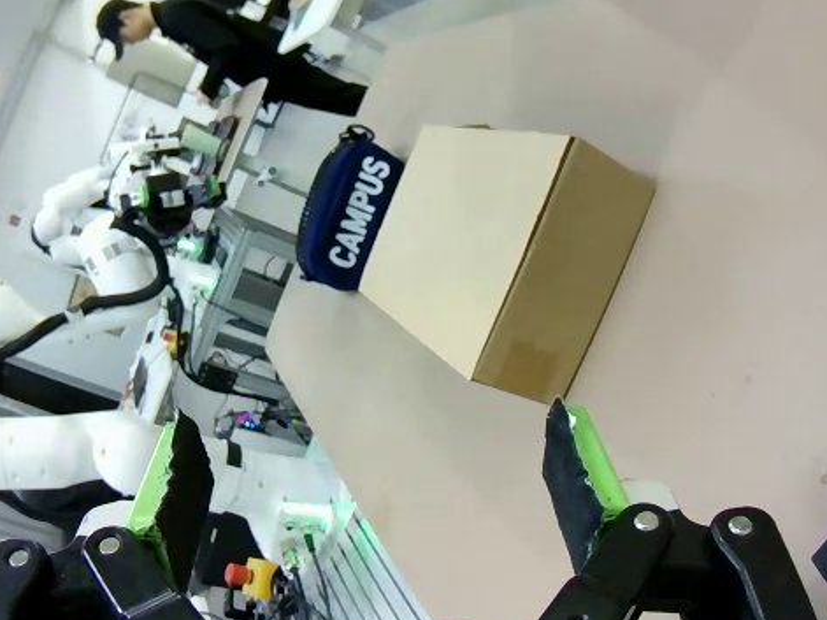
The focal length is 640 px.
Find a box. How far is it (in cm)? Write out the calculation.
Pixel: (506, 239)
Edge pixels: (454, 367), (548, 134)
Size in the image = √((548 - 454)² + (367 - 134)²) = 251 px
True size ≈ 18.0 cm
Depth = focal length × true size / size in the image = 640 × 18.0 / 251 = 45.9 cm
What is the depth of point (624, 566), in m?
0.084
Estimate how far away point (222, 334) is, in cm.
256.0
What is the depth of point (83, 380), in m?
5.626
